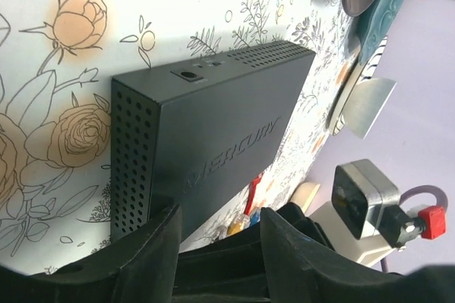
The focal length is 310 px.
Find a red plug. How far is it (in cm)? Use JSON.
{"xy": [433, 215], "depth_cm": 18.1}
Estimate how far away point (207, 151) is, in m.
0.151
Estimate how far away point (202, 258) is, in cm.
21.2
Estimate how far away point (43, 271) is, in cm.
13.3
